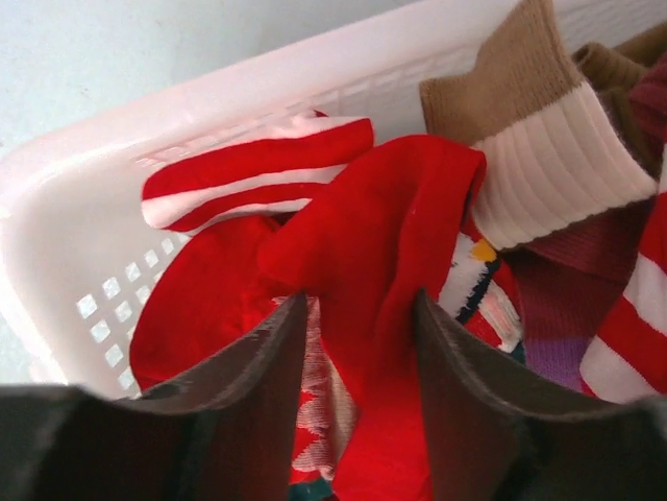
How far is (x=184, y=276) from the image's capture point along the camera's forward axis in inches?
6.76

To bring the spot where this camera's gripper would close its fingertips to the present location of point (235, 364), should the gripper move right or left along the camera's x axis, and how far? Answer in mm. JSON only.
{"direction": "left", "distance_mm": 28}

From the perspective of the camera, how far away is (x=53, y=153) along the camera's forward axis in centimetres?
13.2

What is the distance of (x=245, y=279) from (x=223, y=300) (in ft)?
0.037

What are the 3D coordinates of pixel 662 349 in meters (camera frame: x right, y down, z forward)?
(0.091, 0.027, 0.117)

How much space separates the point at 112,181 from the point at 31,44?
0.124 metres

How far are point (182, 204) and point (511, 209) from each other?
0.109m

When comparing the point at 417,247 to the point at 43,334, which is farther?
the point at 43,334

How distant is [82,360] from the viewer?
0.515ft

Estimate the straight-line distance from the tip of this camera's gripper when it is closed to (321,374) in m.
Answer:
0.033

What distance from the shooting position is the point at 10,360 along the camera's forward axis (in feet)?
0.873

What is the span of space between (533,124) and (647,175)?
35mm

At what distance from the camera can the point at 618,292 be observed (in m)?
0.141

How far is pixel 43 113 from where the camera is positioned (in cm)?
22.5

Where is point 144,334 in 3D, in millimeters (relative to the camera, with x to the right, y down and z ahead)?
(-70, 31, 171)

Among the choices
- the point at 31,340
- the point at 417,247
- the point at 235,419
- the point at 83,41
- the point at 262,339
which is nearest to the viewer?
the point at 235,419

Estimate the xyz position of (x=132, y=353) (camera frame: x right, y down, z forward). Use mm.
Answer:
(-74, 38, 171)

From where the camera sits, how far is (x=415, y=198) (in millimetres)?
125

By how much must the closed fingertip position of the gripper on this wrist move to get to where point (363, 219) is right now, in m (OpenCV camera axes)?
(0.000, -0.026, -0.020)

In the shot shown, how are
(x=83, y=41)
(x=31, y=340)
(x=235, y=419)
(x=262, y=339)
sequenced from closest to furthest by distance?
(x=235, y=419) → (x=262, y=339) → (x=31, y=340) → (x=83, y=41)

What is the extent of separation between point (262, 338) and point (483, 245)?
95 mm

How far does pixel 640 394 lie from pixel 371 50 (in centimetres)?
12.5

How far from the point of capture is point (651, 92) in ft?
0.470

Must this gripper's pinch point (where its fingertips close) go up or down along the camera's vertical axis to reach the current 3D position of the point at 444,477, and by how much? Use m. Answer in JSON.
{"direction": "down", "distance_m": 0.030}

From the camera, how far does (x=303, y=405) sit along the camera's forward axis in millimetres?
161

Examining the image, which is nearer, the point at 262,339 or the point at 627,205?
the point at 262,339

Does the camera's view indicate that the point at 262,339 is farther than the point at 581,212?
No
